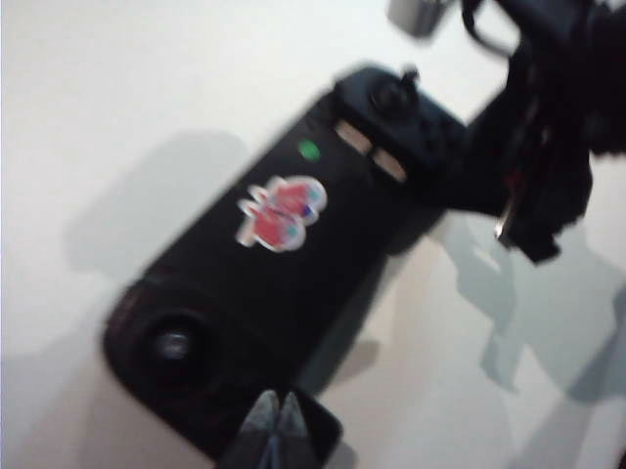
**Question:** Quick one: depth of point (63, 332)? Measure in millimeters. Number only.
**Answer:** 191

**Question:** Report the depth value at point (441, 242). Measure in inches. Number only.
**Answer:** 10.4

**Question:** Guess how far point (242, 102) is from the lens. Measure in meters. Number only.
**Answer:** 0.258

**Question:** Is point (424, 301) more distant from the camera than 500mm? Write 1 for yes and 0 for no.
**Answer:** 0

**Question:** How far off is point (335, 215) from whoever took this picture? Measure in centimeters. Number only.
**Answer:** 21.4

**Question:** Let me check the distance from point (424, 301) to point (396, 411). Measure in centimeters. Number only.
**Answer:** 6.1

